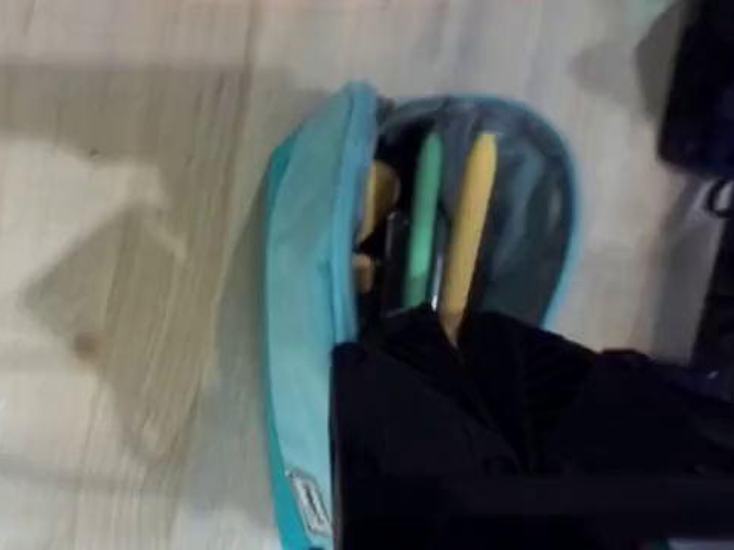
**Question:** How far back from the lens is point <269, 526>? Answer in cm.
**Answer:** Approx. 27.8 centimetres

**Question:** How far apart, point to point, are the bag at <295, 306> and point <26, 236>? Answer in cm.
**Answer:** Approx. 12.0 centimetres

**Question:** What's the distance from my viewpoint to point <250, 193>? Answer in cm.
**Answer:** Approx. 25.4 centimetres

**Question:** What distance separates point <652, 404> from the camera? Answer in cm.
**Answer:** Approx. 13.3 centimetres

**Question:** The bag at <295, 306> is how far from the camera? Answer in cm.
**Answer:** Approx. 19.9 centimetres

